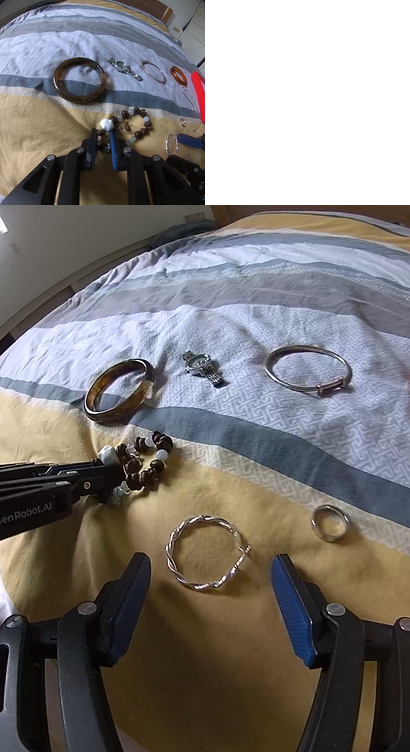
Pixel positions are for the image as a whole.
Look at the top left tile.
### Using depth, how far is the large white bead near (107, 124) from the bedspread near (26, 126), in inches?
Somewhere around 3.7 inches.

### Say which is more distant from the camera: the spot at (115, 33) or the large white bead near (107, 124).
The spot at (115, 33) lies farther out.

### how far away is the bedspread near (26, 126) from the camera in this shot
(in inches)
Approximately 3.2 inches.

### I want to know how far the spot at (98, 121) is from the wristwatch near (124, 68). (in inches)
4.1 inches

